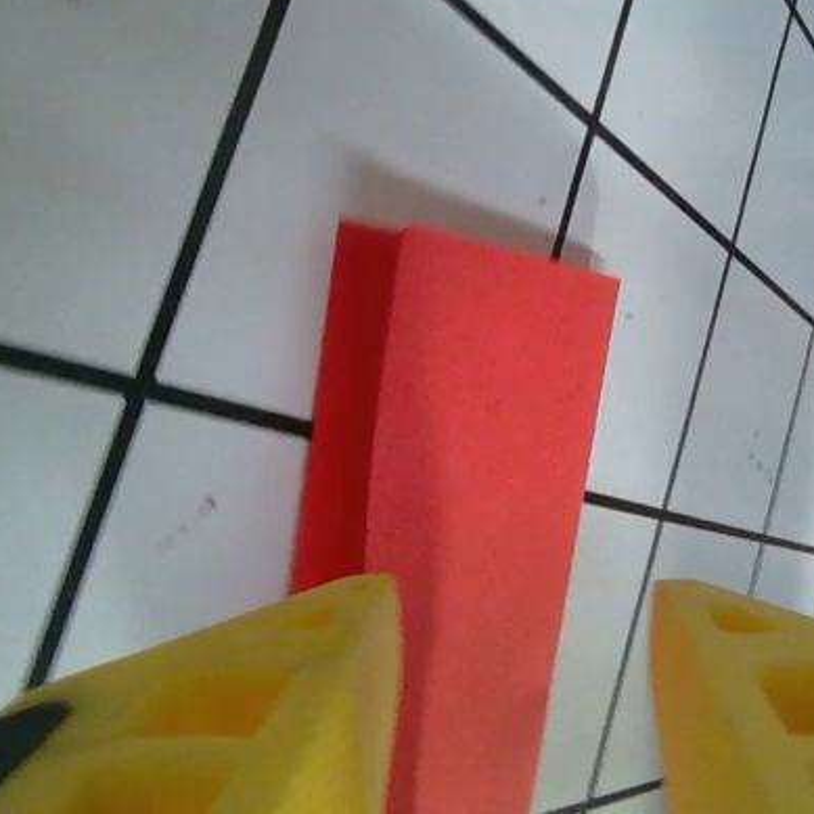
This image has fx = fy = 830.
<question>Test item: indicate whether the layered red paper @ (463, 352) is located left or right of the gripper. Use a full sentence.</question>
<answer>To grasp the layered red paper, the jaws have to slide left.</answer>
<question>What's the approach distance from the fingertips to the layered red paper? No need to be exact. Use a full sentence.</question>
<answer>Along the tool axis, the layered red paper sits beyond the tool tip by 10 centimeters.</answer>
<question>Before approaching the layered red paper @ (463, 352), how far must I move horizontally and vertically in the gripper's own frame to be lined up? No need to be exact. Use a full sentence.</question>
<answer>To line the gripper up with the layered red paper @ (463, 352) in its own frame, it should move 1 centimeter left and 2 centimeters down.</answer>
